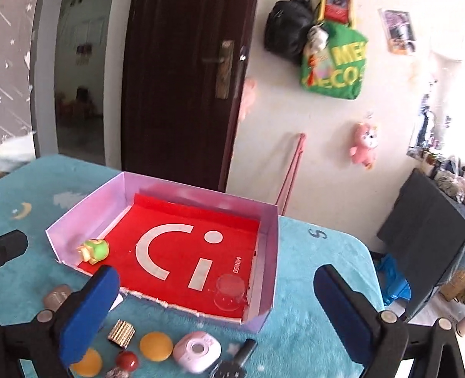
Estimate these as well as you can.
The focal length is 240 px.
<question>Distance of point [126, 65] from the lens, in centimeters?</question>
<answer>Somewhere near 118.2 cm.</answer>
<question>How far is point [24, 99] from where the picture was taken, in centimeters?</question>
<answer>Close to 53.6 cm.</answer>
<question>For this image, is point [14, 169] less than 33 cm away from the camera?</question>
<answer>No.</answer>
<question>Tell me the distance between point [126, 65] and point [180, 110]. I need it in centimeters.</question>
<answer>Around 52.7 cm, point to point.</answer>
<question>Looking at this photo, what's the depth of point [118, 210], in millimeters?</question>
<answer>It's 428 mm away.</answer>
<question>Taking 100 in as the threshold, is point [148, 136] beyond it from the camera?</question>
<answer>No.</answer>
